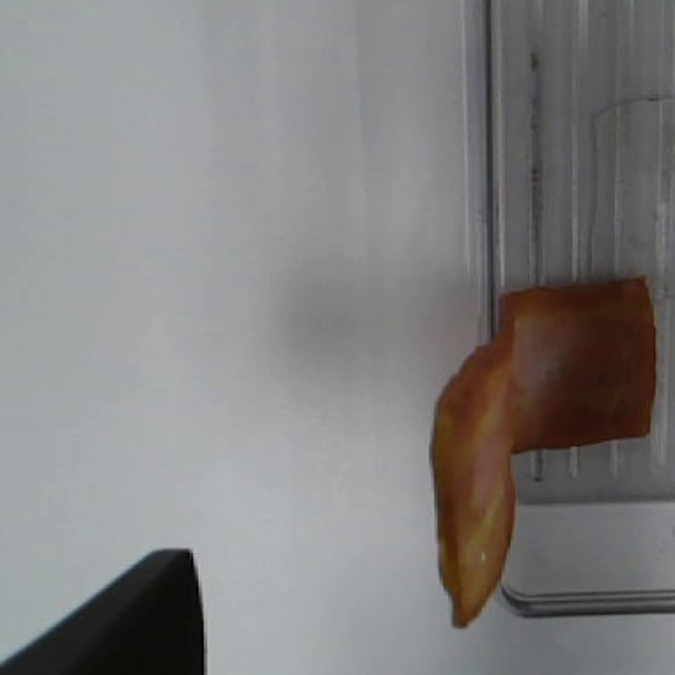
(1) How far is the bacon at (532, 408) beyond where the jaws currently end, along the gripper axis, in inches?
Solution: 4.3 in along the approach axis.
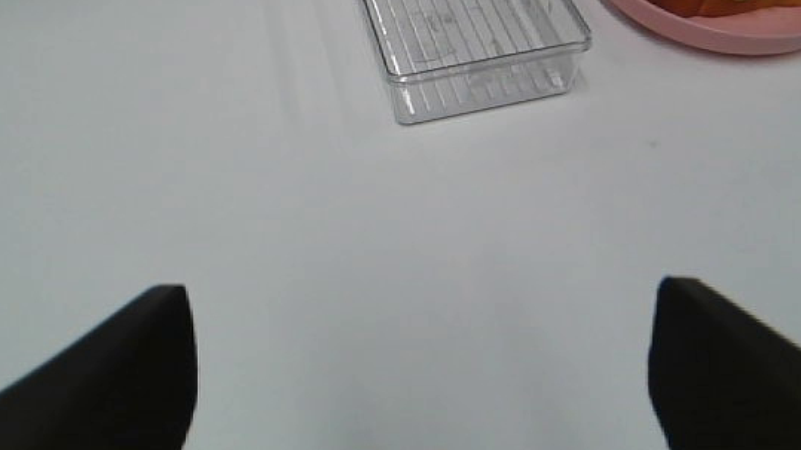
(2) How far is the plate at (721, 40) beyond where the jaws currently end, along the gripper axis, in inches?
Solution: 15.1 in along the approach axis.
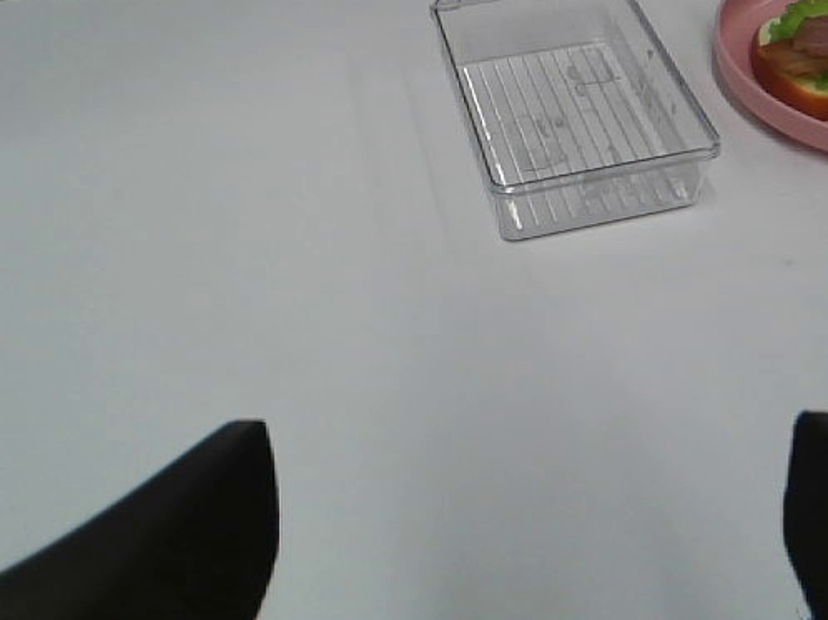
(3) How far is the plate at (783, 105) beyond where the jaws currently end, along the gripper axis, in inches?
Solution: 16.1 in along the approach axis.
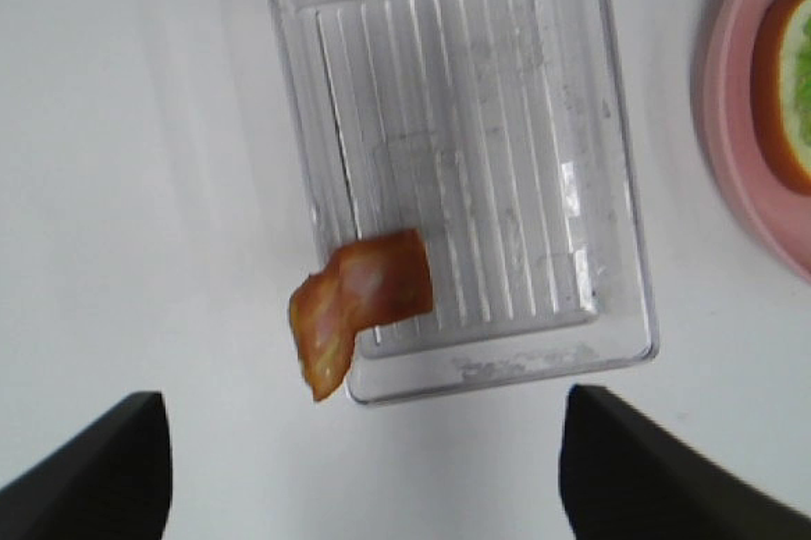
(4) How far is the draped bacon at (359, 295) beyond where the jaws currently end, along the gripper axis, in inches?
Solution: 7.7 in along the approach axis.
